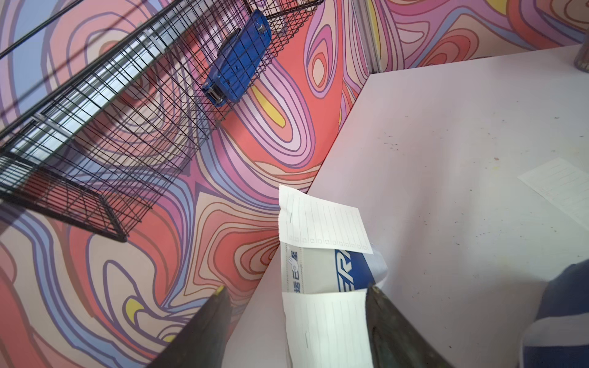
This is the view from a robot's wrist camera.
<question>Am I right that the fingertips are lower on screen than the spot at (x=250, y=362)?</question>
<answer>no</answer>
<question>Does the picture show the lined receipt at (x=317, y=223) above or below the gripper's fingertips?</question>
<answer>above</answer>
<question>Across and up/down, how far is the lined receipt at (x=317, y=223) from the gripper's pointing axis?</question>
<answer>right by 2.9 cm, then down by 7.8 cm</answer>
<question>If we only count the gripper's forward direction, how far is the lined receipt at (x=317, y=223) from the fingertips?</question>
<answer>approx. 15.2 cm</answer>
